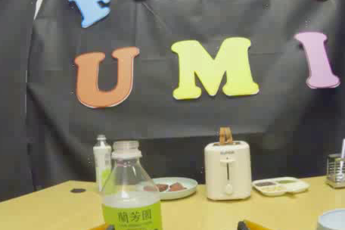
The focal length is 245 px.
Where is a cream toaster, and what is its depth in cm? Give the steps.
Position in the image: (227, 171)
Endpoints: (204, 165), (251, 163)
Size in the image = √((251 - 204)² + (165 - 163)²) = 47 px
Actual size ≈ 12.0 cm
Depth = focal length × actual size / size in the image = 245 × 12.0 / 47 = 62.6 cm
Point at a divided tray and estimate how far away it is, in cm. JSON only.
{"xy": [280, 185], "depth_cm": 62.6}
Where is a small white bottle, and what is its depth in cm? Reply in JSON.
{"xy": [102, 161], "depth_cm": 70.8}
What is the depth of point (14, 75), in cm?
88.1
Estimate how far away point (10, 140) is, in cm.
84.9
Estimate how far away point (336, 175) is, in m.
0.568
